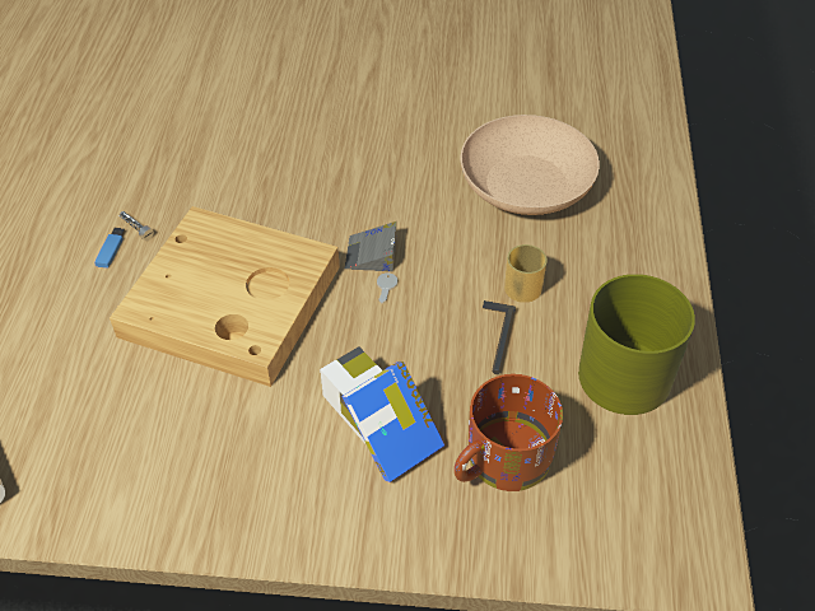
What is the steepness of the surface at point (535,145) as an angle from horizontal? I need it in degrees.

37 degrees

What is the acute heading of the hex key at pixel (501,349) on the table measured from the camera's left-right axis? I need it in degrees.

76 degrees

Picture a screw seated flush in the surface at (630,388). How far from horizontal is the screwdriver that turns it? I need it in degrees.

1 degree

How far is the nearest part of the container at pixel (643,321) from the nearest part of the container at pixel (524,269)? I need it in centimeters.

7.9 cm

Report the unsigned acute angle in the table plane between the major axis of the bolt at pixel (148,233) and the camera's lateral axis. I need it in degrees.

43 degrees

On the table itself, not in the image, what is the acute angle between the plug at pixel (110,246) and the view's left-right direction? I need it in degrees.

80 degrees

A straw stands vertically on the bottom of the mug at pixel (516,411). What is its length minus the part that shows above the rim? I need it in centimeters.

6.8 cm

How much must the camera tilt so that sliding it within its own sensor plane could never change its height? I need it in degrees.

40 degrees

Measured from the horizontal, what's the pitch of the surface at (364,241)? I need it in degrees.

27 degrees

